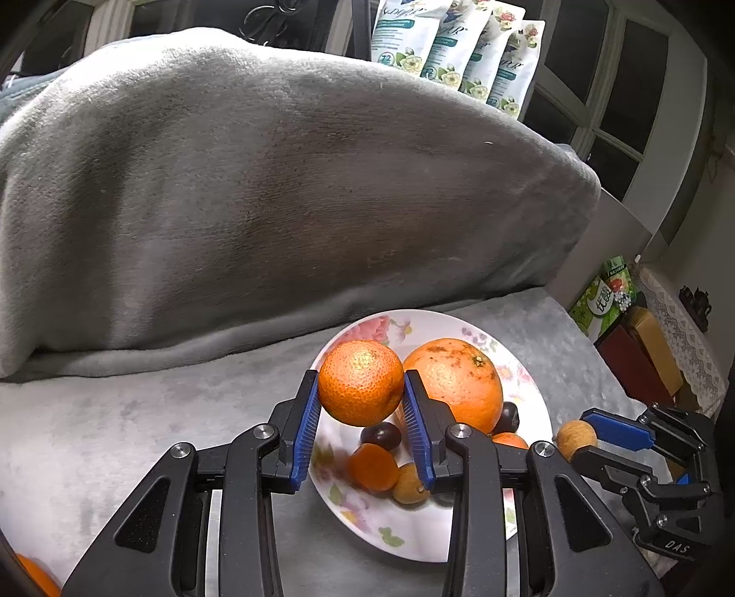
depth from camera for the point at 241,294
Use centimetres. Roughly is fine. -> The depth is 17 centimetres.
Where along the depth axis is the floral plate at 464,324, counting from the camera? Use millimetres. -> Somewhere near 221 millimetres.
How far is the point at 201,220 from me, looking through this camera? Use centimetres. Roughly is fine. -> Estimated at 12 centimetres.
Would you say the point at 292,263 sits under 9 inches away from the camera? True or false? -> True
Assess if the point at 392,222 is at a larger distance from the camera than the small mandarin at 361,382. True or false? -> True
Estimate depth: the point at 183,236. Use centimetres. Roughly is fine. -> 12 centimetres, roughly.
